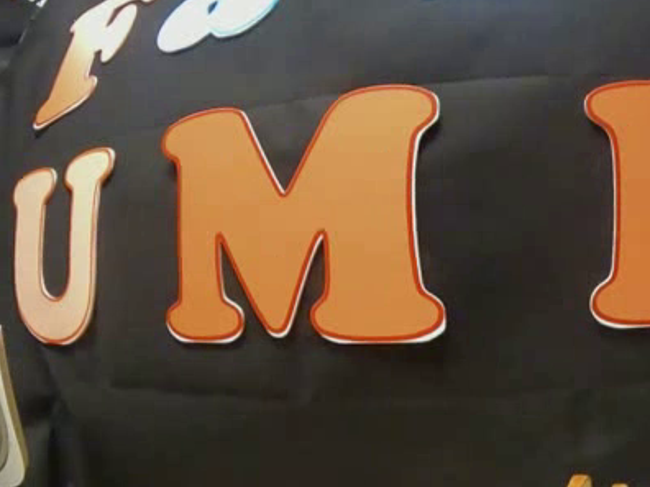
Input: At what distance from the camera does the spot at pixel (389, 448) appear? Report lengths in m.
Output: 0.573 m.
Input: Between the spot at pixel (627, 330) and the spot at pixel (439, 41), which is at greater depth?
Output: The spot at pixel (439, 41).
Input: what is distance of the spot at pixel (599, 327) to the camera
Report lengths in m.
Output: 0.484 m.
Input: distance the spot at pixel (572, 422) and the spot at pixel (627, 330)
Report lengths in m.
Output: 0.133 m.
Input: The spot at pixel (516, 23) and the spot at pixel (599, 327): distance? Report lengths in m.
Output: 0.400 m.
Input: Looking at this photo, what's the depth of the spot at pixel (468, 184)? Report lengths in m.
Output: 0.541 m.
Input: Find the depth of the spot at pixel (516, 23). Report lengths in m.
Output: 0.522 m.
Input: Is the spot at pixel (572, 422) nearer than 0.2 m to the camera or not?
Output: No.
